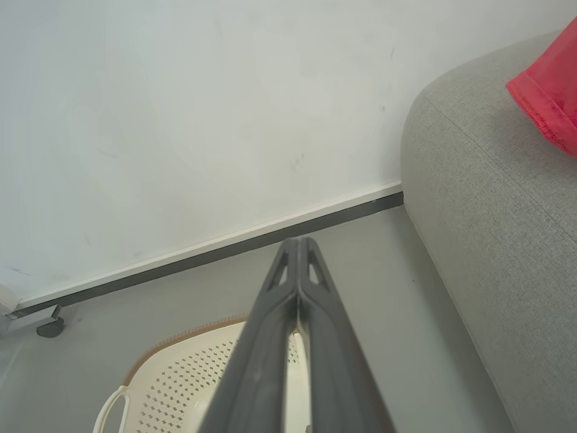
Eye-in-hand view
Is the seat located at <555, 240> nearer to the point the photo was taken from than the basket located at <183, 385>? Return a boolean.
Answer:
true
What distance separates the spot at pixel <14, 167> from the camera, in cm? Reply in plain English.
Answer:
The distance from the camera to the spot at pixel <14, 167> is 61.6 cm.
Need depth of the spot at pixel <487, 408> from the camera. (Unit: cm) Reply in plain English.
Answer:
The camera is separated from the spot at pixel <487, 408> by 37.4 cm.
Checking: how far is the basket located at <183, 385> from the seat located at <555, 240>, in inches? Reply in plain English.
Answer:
distance from the basket located at <183, 385> to the seat located at <555, 240> is roughly 22.3 in
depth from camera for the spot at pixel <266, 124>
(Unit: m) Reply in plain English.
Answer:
The camera is separated from the spot at pixel <266, 124> by 0.576 m.
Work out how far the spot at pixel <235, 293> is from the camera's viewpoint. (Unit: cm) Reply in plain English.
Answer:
The spot at pixel <235, 293> appears at a camera distance of 70.1 cm.
